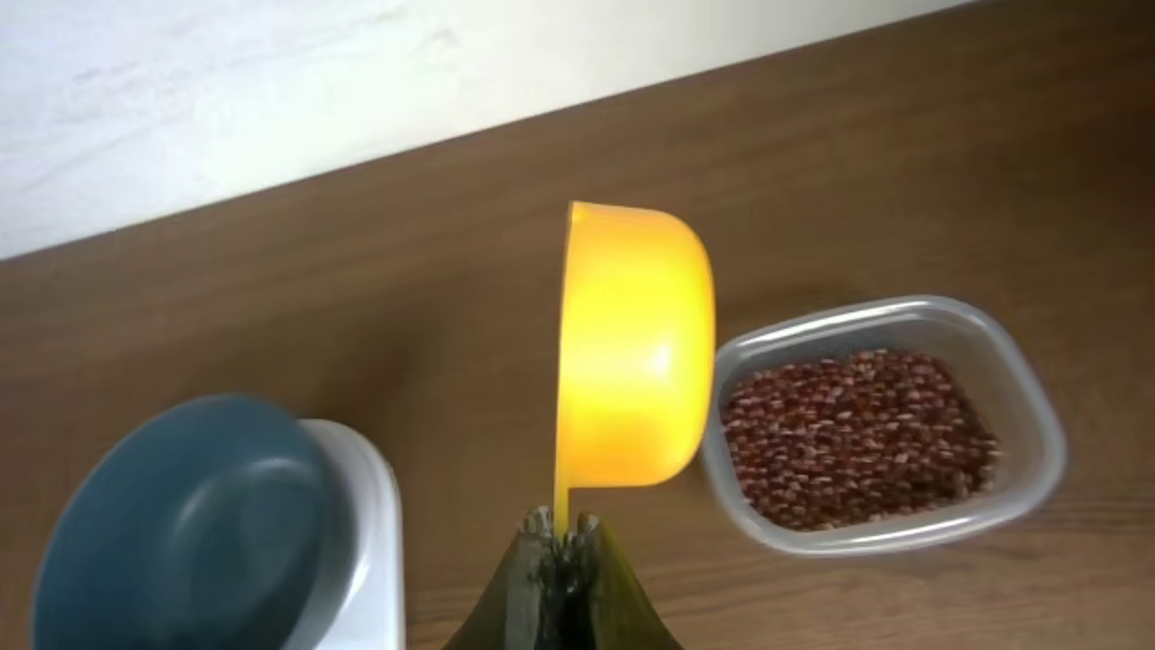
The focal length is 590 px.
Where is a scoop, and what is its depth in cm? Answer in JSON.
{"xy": [636, 371], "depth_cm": 9.9}
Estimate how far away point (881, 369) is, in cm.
32.8
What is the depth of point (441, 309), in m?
0.459
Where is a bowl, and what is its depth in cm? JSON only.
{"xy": [932, 325], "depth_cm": 31.2}
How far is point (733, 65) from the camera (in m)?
0.517
